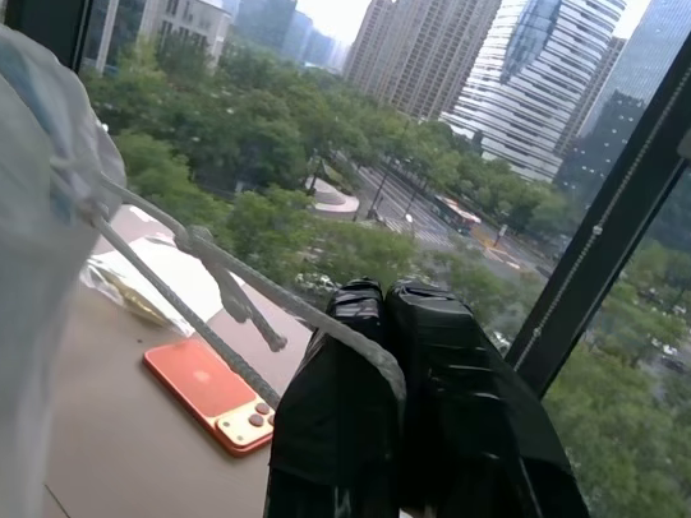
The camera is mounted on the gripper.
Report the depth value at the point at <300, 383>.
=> 64mm.
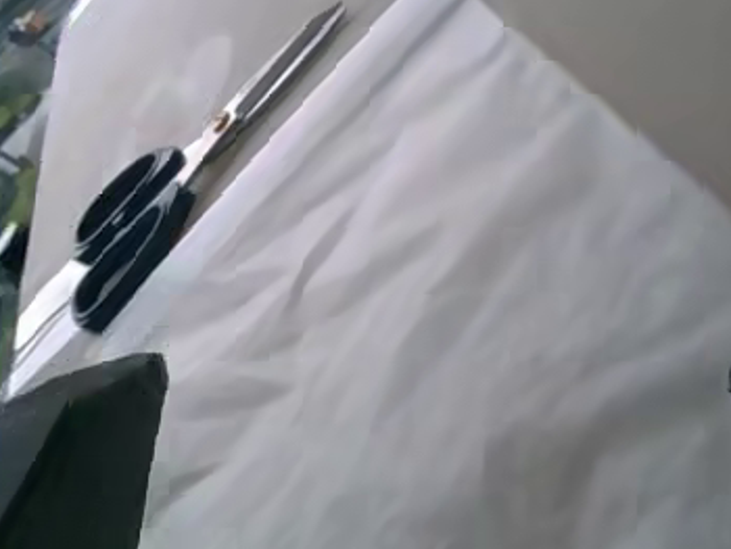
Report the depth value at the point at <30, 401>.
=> 77mm.
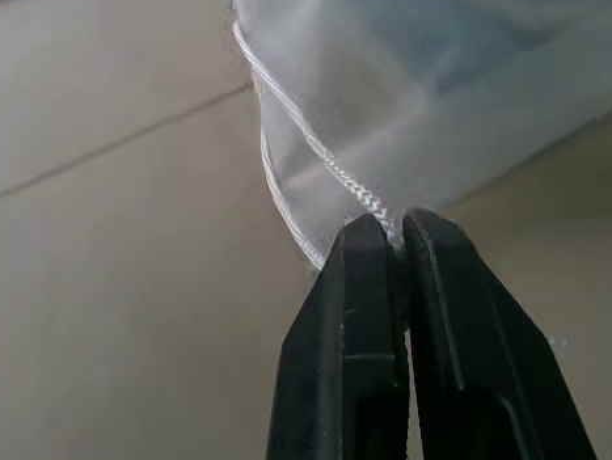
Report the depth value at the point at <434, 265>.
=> 72mm.
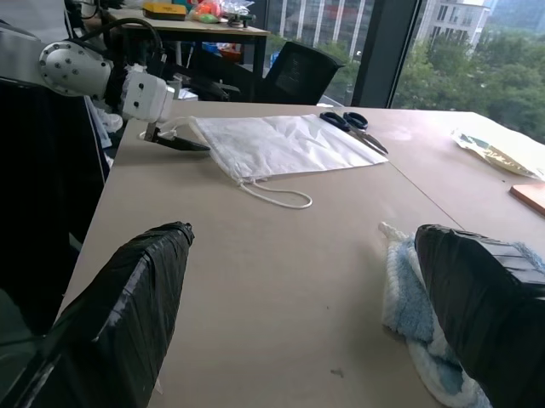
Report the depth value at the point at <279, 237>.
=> 326mm.
